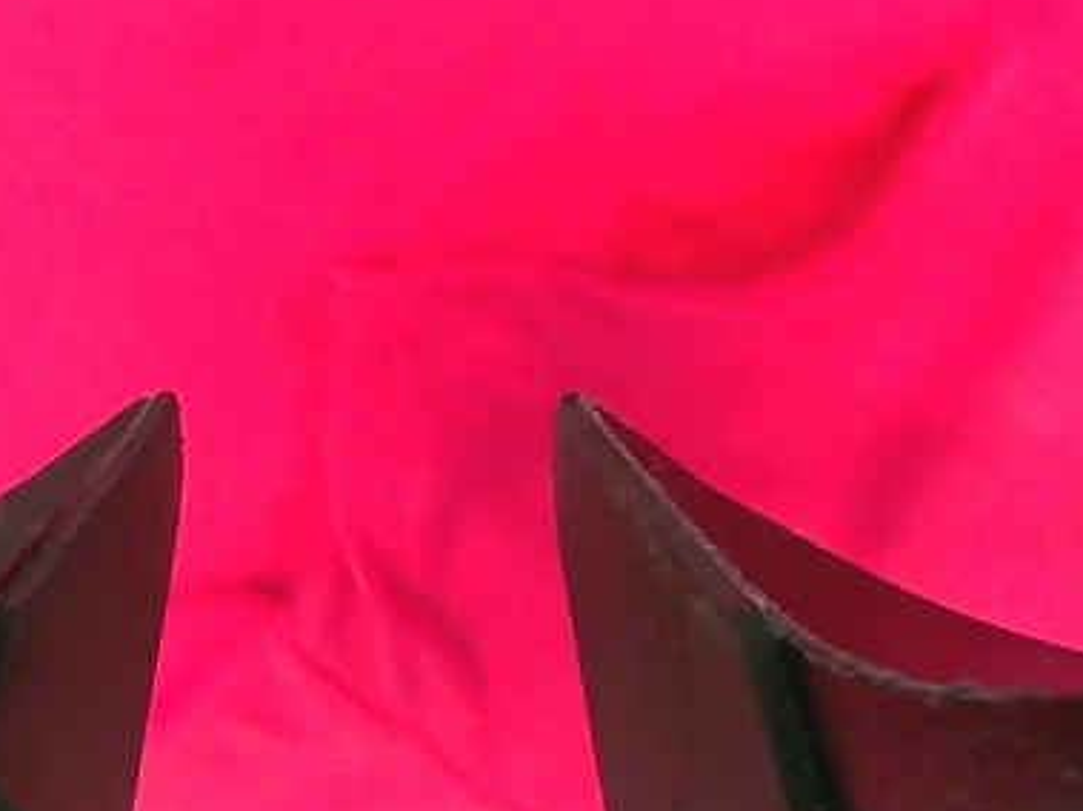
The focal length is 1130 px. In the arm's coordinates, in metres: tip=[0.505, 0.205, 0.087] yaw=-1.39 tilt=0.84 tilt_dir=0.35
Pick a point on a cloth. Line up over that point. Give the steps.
Cloth: at (361, 18)
Spot straight below the gripper: (434, 365)
Offset right in the picture ≈ -0.013 m
Offset up in the picture ≈ 0.065 m
Picture right, in the arm's axes = (cos(yaw), sin(yaw)) = (cos(-1.39), sin(-1.39)) = (0.180, -0.984)
Picture up, in the arm's axes = (-sin(yaw), cos(yaw)) = (0.984, 0.180)
Move = offset right · picture right + offset up · picture up = -0.013 · (0.180, -0.984) + 0.065 · (0.984, 0.180) = (0.062, 0.024) m
Target = tip + move = (0.505, 0.205) + (0.062, 0.024) = (0.567, 0.229) m
Distance to move = √(0.062² + 0.024²) = 0.066 m
Lined up before the move (within 0.02 m)? 0.066 ≥ 0.02, so no
